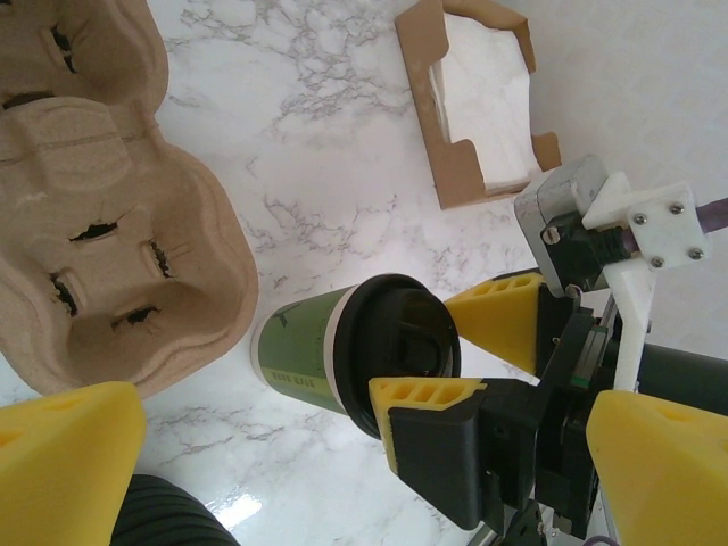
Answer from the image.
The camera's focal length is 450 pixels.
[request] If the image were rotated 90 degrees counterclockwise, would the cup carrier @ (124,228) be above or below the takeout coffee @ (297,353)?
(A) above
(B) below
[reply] B
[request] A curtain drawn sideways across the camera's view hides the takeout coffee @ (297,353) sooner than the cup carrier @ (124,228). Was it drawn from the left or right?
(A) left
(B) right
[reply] B
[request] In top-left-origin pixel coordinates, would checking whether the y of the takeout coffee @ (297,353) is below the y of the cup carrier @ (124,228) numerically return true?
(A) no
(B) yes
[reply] A
